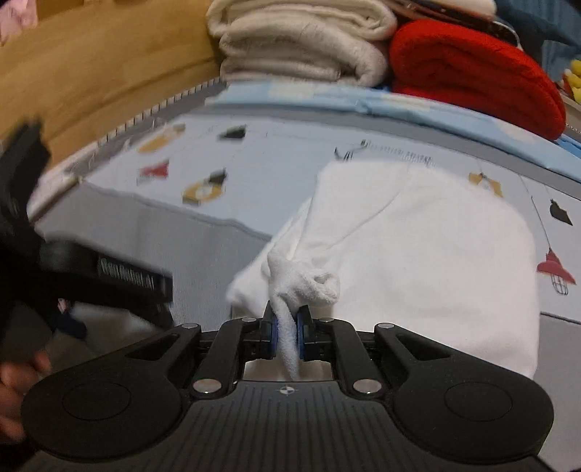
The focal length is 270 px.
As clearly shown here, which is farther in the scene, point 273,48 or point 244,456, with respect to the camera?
point 273,48

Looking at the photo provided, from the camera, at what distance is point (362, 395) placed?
5.4 cm

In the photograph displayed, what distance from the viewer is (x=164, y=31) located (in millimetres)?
578

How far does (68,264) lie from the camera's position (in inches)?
4.08

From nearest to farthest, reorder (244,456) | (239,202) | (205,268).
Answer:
(244,456), (205,268), (239,202)

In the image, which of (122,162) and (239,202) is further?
(122,162)

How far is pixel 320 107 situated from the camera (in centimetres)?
55.4

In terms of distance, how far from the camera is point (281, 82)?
2.163 feet

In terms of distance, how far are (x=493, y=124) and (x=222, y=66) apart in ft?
2.755

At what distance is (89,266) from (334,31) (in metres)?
0.747

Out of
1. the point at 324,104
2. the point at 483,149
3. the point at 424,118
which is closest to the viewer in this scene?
the point at 483,149

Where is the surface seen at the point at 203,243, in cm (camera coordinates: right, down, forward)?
(-9.1, 0.0, 28.6)

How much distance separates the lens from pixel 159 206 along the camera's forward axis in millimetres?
342

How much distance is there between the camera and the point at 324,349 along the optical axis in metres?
0.090

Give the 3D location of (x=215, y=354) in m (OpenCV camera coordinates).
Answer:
(-0.021, 0.032, 0.072)

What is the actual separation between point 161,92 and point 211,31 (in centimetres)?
29.3

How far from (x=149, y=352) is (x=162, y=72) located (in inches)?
34.56

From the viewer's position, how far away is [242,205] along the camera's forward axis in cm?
32.5

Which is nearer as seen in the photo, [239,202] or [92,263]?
[92,263]

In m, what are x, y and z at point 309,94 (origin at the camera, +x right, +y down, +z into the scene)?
(0.055, -0.368, 0.597)

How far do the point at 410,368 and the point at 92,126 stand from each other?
79.6 cm

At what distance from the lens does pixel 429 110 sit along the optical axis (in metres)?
0.494

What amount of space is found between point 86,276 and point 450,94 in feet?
2.606
